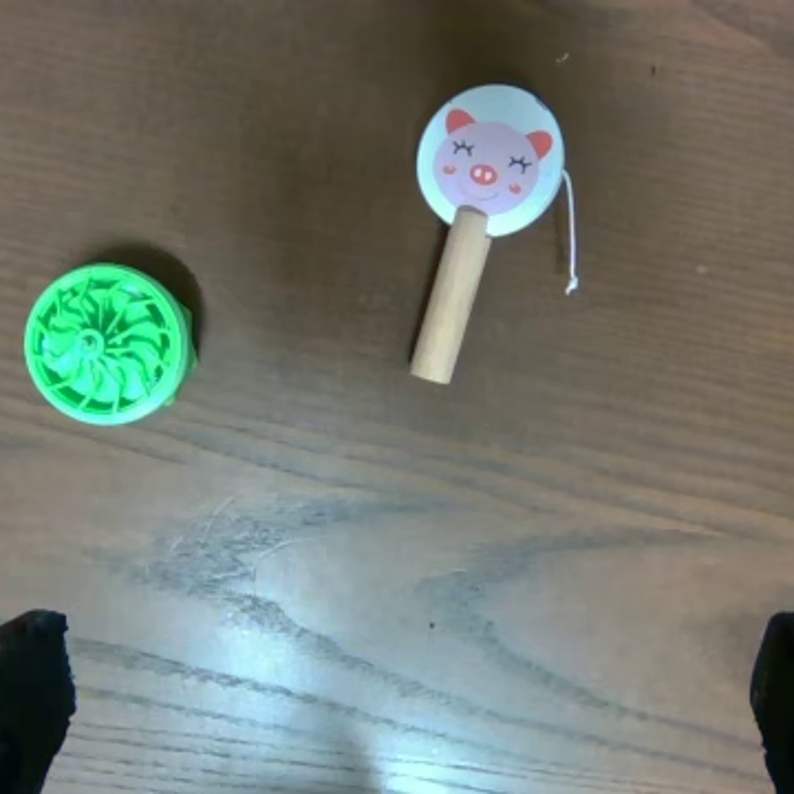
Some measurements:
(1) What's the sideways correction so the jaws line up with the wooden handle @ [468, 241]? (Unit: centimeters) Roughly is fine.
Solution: My estimate is 2 cm to the right.
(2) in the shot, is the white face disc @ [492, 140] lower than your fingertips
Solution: No.
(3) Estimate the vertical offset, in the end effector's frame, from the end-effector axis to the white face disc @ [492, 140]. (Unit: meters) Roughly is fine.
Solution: The up/down move of the end effector in its own frame that lines it up with the white face disc @ [492, 140] is 0.04 m up.
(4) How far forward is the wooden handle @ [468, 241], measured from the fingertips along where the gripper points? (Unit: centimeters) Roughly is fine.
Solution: Something like 17 cm.
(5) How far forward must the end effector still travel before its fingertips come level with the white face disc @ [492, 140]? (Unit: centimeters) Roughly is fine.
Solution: About 18 cm along the axis.
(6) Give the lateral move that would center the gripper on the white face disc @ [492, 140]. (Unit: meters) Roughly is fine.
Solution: For the white face disc @ [492, 140]: 0.03 m to the right.
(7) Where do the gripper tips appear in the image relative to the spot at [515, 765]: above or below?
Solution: In the image, the gripper tips are above the spot at [515, 765].
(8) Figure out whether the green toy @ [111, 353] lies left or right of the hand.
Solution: Left, no doubt.
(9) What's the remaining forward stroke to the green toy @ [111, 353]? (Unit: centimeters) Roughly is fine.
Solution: 14 cm forward.
